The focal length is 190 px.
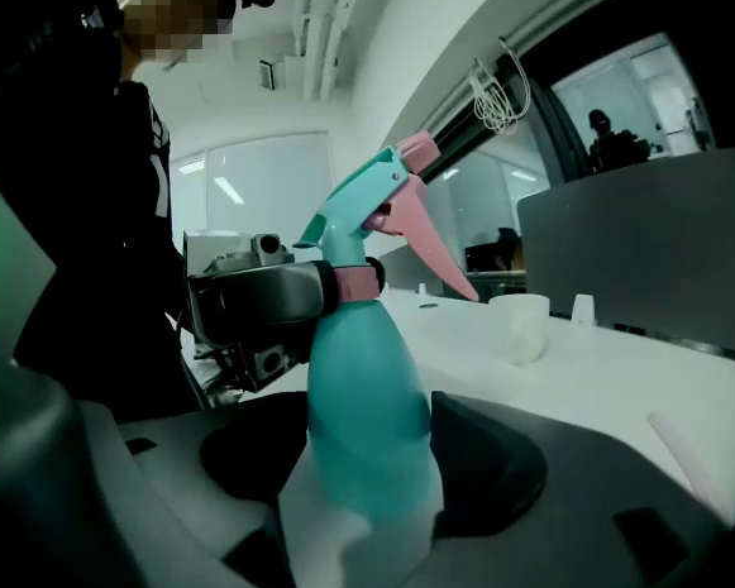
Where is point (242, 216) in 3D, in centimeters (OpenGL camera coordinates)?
(-105.8, 65.9, -139.4)

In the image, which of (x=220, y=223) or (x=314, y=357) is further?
(x=220, y=223)

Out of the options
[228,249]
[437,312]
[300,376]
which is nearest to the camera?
[228,249]

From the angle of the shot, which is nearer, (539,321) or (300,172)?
(539,321)

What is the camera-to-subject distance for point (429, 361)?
0.884ft

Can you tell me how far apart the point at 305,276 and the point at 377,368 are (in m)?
0.049

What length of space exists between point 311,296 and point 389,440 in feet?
0.221

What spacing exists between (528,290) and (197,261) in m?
0.536

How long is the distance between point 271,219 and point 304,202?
0.313 metres

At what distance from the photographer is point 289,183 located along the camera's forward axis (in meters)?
1.466

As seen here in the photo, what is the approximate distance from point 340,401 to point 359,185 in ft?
0.315

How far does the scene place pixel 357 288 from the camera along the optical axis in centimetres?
8.5

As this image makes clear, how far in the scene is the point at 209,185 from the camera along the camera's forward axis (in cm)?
126.6

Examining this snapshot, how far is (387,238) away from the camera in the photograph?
171.1cm

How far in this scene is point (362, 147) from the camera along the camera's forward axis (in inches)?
56.84

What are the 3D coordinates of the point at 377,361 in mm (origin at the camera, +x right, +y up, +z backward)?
(4, -29, -79)

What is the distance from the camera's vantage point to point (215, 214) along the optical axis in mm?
1319

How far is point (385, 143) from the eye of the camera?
1093mm

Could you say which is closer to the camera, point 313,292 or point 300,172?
point 313,292

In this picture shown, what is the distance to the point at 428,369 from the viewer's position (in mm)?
246

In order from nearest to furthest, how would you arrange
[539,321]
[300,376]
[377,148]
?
[539,321] → [300,376] → [377,148]

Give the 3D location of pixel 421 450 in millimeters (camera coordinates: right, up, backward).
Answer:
(25, -72, -71)
